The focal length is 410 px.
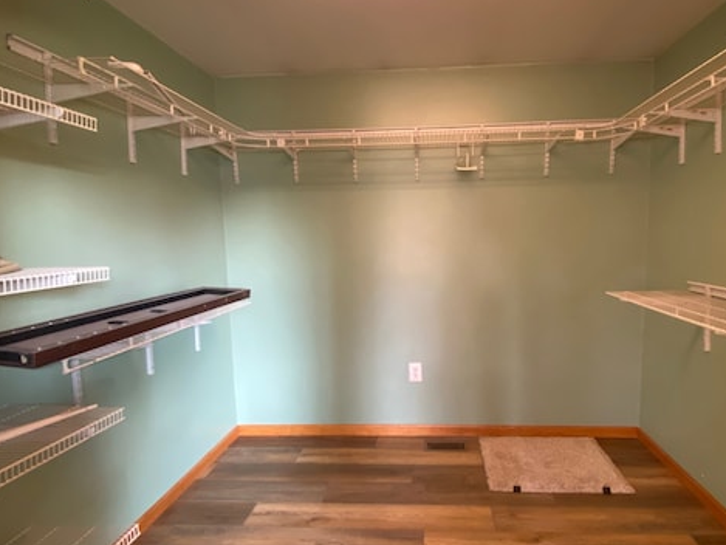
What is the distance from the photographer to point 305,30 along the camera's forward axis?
2.08 m

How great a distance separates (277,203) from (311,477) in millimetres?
1643

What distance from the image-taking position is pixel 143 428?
2.06 m

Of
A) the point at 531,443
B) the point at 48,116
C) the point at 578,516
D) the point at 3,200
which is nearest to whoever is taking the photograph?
the point at 48,116

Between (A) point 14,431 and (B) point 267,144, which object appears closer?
(A) point 14,431

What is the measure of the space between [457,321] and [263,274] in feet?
4.23

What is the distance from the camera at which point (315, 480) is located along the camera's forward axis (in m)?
2.29

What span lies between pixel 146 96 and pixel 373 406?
82.6 inches

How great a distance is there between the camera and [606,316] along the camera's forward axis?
242cm

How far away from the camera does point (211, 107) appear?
271cm

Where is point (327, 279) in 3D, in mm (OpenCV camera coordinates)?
(-206, 48, 2703)

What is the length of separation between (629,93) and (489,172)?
0.94 m

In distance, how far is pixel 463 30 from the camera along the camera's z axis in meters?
2.00

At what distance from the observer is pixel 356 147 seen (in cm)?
257

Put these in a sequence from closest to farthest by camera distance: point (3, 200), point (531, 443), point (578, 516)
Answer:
point (3, 200) < point (578, 516) < point (531, 443)

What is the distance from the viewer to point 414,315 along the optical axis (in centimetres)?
263

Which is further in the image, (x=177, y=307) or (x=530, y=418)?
(x=530, y=418)

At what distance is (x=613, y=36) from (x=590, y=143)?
1.87ft

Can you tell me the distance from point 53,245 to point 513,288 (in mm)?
2233

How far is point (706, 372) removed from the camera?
1.80m

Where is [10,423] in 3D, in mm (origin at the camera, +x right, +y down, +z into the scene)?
(-1020, 446, 1353)

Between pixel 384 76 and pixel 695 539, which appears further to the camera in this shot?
pixel 384 76

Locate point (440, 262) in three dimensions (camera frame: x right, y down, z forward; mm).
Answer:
(508, -62, 2572)
